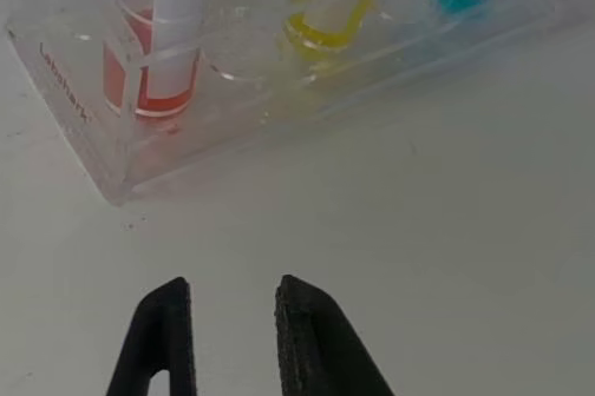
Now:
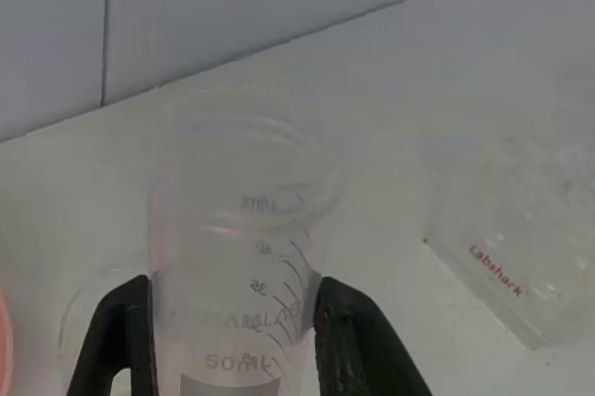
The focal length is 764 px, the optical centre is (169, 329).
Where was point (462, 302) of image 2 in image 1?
[27, 126]
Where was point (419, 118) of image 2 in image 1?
out of view
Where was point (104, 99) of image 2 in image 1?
out of view
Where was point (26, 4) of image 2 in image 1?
out of view
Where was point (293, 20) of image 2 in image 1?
out of view
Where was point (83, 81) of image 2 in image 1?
out of view
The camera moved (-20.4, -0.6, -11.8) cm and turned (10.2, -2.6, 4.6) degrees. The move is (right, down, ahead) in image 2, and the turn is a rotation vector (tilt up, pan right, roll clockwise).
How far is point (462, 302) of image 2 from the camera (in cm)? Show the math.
In image 1: (27, 126)
Lens distortion: small
Corrected for the turn = (27, 126) rotated by (-10.2, 2.6, -4.6) degrees = (56, 277)
Parallax in x = 56 − 462 = -406 px
Pixels from centre = 56 − 169 = -113 px
Depth = (focal length × move right − pixels from centre × move ahead) / parallax = (764 × (-20.4) − (-113) × (-11.8)) / (-406) = (-15585.6 − 1333.4) / (-406) = -16919 / (-406) = 41.7 cm
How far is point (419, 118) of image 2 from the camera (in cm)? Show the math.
In image 1: out of view, so can't triangulate
Estimated depth ≈ 49.2 cm
